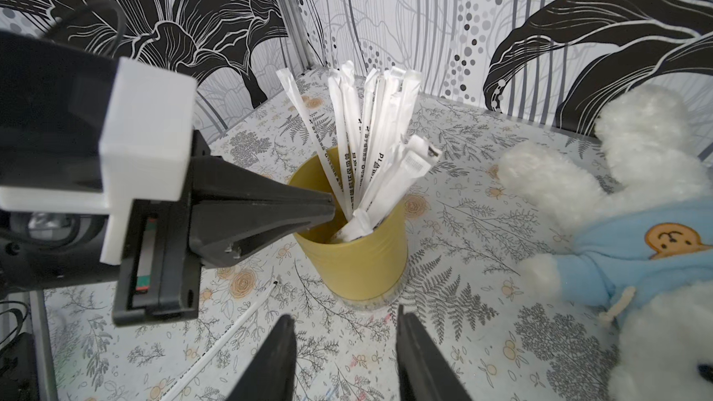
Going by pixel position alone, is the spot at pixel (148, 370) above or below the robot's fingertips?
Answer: below
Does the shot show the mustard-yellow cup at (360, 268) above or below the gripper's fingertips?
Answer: above
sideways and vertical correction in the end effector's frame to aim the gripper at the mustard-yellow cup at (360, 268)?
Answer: 1.1 cm right / 9.9 cm down
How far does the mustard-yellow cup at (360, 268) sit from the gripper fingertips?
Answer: 16.0 cm
